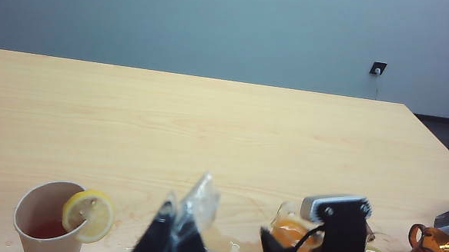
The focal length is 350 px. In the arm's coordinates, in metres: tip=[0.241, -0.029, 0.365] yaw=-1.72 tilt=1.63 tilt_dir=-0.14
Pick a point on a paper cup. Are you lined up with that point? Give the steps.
Paper cup: at (38, 210)
Spot straight below the gripper: below the image
Gap right in the image ≈ -0.141 m
Gap up in the image ≈ 0.216 m
Image right, in the arm's axes = (cos(yaw), sin(yaw)) = (cos(-1.72), sin(-1.72)) = (-0.149, -0.989)
Image up, in the arm's axes = (-sin(yaw), cos(yaw)) = (0.989, -0.149)
Move = gap right * image right + gap up * image up = -0.141 * (-0.149, -0.989) + 0.216 * (0.989, -0.149) = (0.235, 0.107) m
Target = tip + move = (0.241, -0.029) + (0.235, 0.107) = (0.476, 0.078) m
Distance to move = sqrt(0.235^2 + 0.107^2) = 0.258 m
Lined up (within 0.02 m)? 0.258 >= 0.02, so no
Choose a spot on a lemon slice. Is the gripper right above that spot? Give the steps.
Lemon slice: at (90, 205)
Spot straight below the gripper: below the image
Gap right in the image ≈ -0.081 m
Gap up in the image ≈ 0.204 m
Image right, in the arm's axes = (cos(yaw), sin(yaw)) = (cos(-1.72), sin(-1.72)) = (-0.149, -0.989)
Image up, in the arm's axes = (-sin(yaw), cos(yaw)) = (0.989, -0.149)
Move = gap right * image right + gap up * image up = -0.081 * (-0.149, -0.989) + 0.204 * (0.989, -0.149) = (0.214, 0.050) m
Target = tip + move = (0.241, -0.029) + (0.214, 0.050) = (0.455, 0.021) m
Distance to move = sqrt(0.214^2 + 0.050^2) = 0.220 m
Lined up (within 0.02 m)? 0.220 >= 0.02, so no
